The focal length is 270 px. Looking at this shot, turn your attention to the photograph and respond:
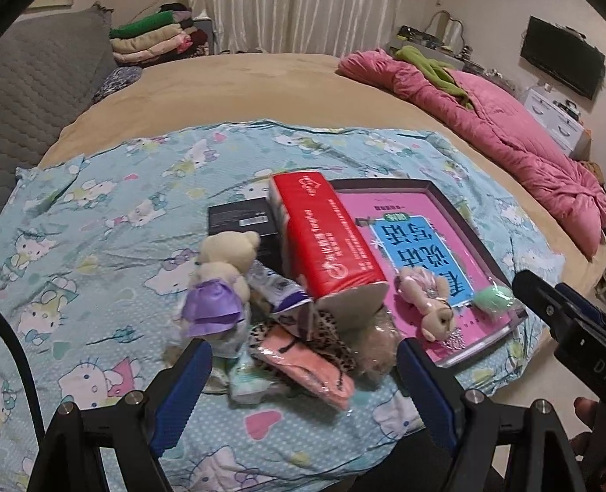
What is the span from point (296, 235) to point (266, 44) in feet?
9.123

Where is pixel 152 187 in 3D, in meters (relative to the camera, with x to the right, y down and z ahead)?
(-0.266, -0.108, 0.416)

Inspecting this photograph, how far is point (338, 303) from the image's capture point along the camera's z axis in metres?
0.223

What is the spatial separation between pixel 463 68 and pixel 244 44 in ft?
7.200

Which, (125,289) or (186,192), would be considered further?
(186,192)

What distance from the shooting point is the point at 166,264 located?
0.318 metres

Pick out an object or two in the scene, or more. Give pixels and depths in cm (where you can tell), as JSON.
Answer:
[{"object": "red tissue pack", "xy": [331, 234], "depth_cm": 25.8}, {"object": "cartoon-print cloth", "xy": [90, 234], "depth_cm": 32.8}, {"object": "green puff", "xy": [493, 298], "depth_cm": 28.6}, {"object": "pink quilt", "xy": [506, 116], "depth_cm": 74.3}, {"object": "grey headboard", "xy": [15, 107]}, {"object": "black box", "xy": [239, 221], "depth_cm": 29.4}]

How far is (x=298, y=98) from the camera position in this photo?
760mm

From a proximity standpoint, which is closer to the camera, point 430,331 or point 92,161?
point 430,331

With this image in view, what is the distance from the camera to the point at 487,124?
0.729 meters

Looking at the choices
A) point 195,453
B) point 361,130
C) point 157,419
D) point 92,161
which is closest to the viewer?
point 157,419

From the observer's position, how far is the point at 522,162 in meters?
0.597

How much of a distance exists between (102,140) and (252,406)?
0.721 m

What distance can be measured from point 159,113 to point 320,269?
0.726 metres

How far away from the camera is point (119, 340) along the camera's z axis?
23.6cm

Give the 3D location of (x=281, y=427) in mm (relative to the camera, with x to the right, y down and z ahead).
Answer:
(-20, 164, 204)

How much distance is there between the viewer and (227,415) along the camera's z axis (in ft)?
0.673

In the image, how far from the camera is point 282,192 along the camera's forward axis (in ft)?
0.976
